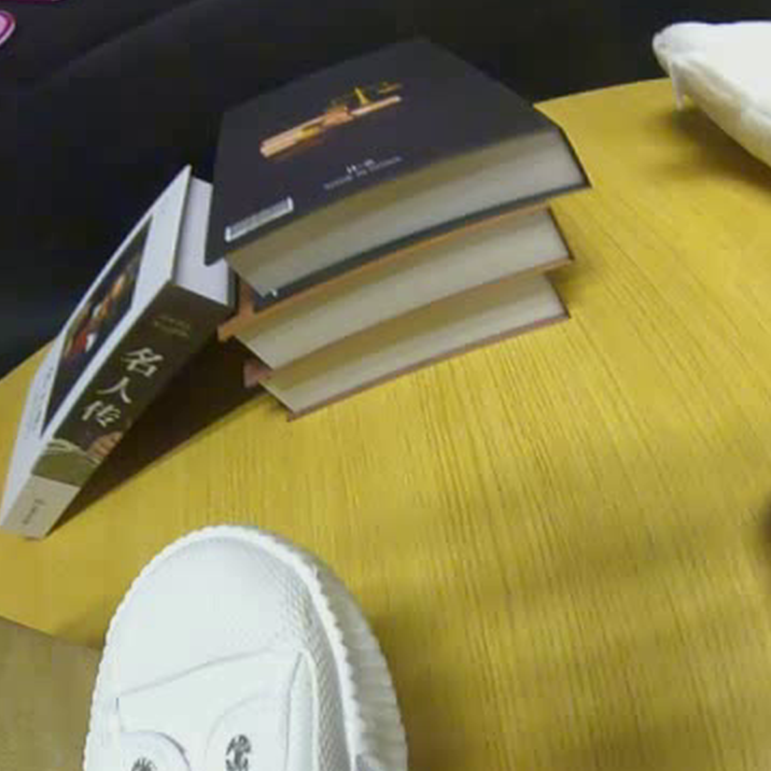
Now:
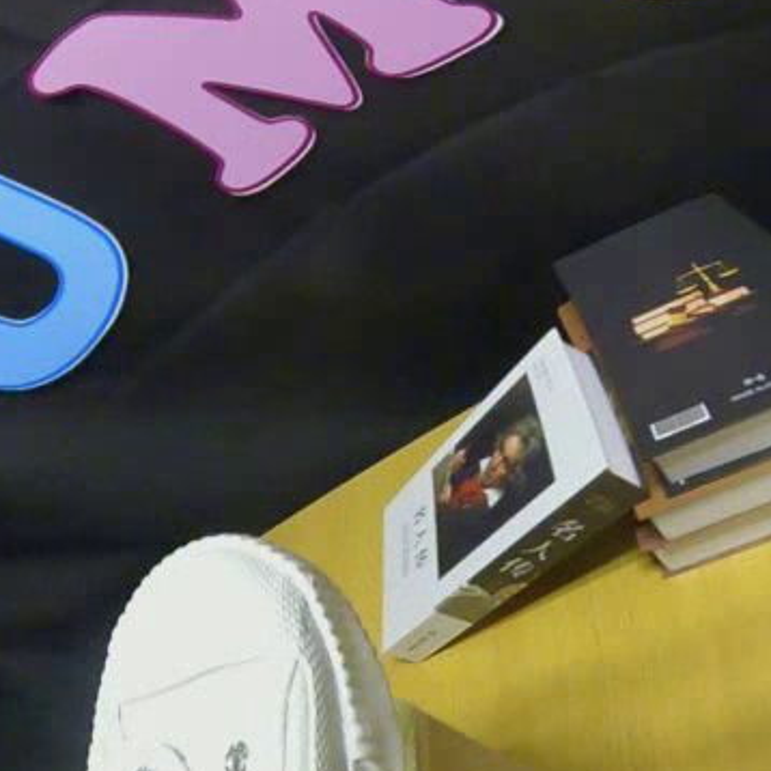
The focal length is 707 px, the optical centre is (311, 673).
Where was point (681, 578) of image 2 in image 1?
[308, 420]
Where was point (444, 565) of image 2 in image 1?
[46, 423]
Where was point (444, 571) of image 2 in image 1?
[44, 430]
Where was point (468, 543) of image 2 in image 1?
[64, 395]
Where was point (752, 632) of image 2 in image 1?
[375, 476]
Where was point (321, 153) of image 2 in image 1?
[17, 42]
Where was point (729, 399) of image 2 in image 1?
[322, 188]
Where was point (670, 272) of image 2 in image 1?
[328, 97]
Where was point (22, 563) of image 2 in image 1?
out of view
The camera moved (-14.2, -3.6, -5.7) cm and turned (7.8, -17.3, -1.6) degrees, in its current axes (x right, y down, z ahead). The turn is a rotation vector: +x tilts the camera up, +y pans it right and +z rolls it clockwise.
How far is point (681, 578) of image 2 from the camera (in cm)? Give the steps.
Match in image 1: (308, 420)
Lens distortion: too large to triangulate
Depth by eye ≈ 44.1 cm
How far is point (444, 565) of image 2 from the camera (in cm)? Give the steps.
Match in image 1: (46, 423)
Lens distortion: too large to triangulate
Depth by eye ≈ 53.6 cm
